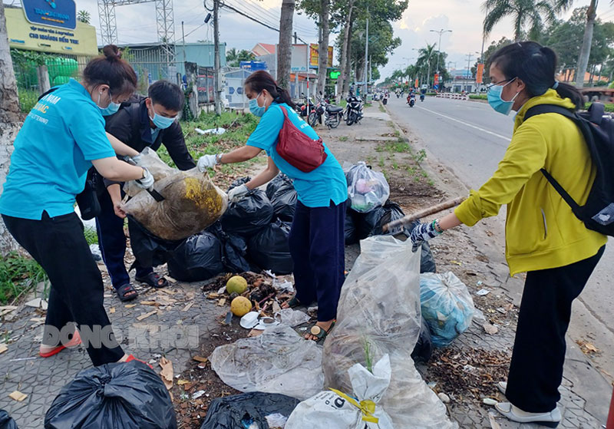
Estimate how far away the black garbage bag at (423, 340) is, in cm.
251.6
